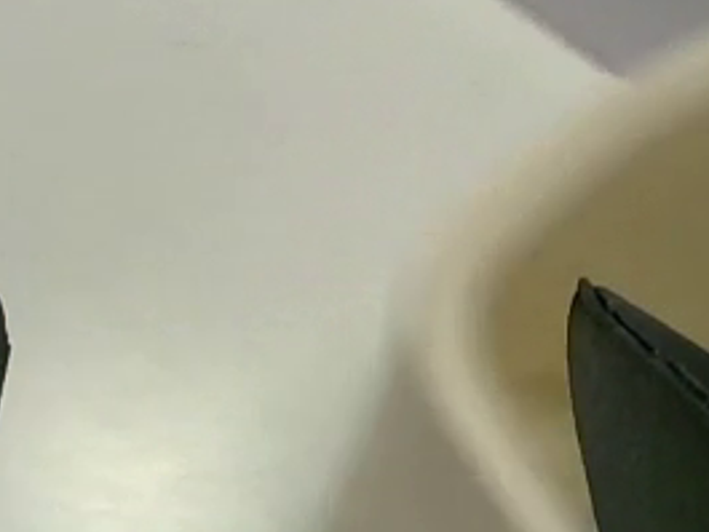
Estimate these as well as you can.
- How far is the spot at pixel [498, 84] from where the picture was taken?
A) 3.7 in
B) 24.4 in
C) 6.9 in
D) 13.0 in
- B
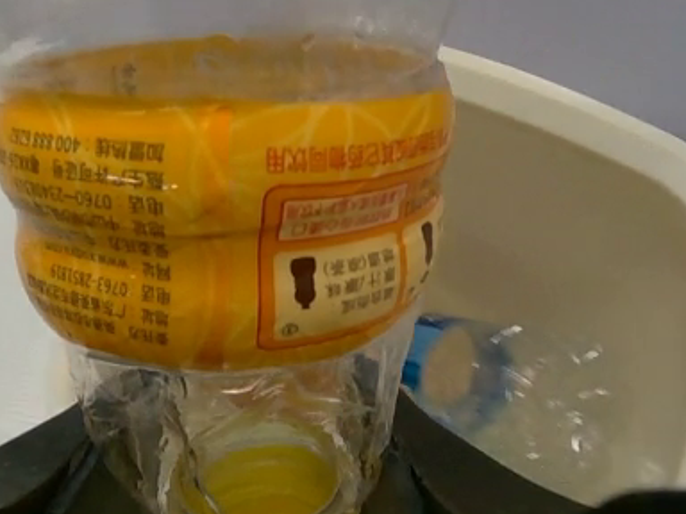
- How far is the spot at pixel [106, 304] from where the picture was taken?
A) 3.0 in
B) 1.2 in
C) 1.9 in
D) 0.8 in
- A
